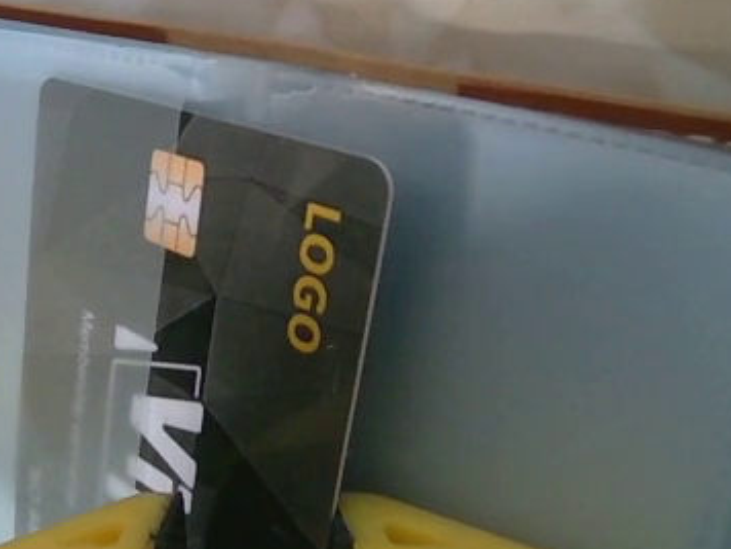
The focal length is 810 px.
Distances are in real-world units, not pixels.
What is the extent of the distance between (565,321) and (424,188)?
0.060 feet

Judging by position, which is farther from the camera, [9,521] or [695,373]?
[9,521]

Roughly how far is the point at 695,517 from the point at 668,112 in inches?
1.44

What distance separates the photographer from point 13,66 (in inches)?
4.08

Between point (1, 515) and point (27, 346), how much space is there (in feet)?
0.100

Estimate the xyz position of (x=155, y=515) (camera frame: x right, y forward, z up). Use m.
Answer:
(-0.022, 0.083, -0.025)

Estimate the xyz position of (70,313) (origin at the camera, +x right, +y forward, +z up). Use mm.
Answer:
(-39, 103, -5)

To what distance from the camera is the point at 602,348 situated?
0.077 meters

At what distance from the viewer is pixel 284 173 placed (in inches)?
3.19

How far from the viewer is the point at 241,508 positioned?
91mm

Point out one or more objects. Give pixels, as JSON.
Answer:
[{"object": "clear sleeve", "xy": [580, 321]}]

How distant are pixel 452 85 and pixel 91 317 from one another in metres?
0.053

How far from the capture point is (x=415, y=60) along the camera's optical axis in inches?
3.60

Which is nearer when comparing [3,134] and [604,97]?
[604,97]

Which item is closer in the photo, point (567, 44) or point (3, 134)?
point (567, 44)

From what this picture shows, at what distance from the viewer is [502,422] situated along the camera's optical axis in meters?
0.082

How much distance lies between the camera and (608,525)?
0.259ft

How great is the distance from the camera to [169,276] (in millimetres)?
92
